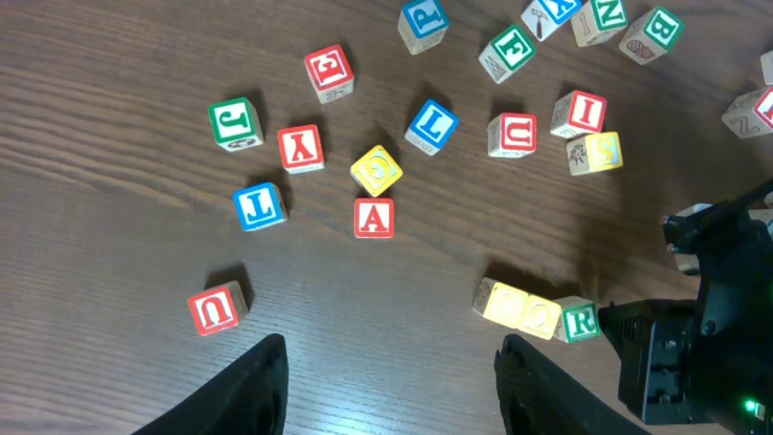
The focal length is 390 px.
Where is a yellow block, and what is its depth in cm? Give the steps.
Position in the image: (377, 170)
Edge pixels: (360, 184), (391, 159)
Apparent size = √((391 − 360)² + (184 − 159)²) = 40 px
Physical size ≈ 3.1 cm
Depth = focal length × physical size / apparent size = 390 × 3.1 / 40 = 30.2 cm
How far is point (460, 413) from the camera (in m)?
0.337
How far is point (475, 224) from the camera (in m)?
0.342
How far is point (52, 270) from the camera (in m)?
0.305
